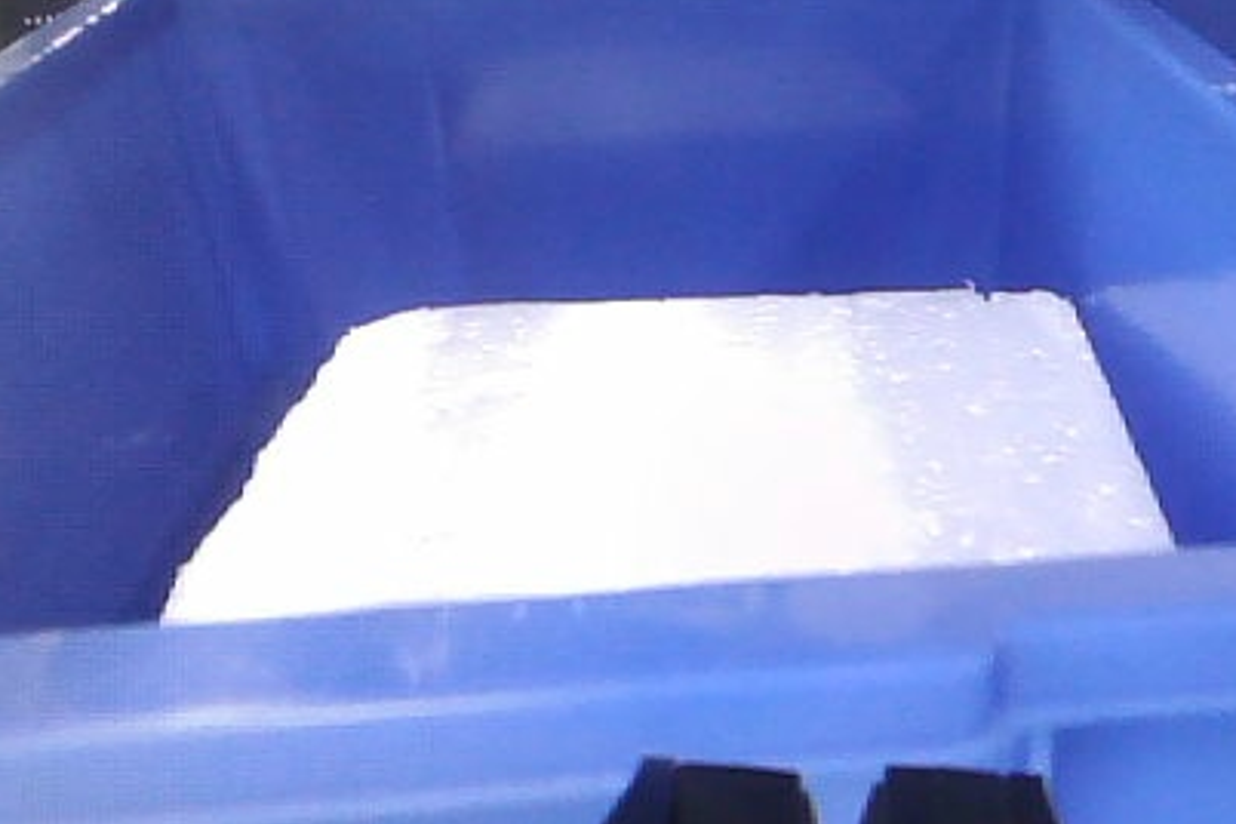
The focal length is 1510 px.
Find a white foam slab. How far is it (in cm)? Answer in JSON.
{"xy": [677, 456], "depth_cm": 42.2}
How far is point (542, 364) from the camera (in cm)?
47.4
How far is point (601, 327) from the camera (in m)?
0.497
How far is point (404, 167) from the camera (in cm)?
60.6
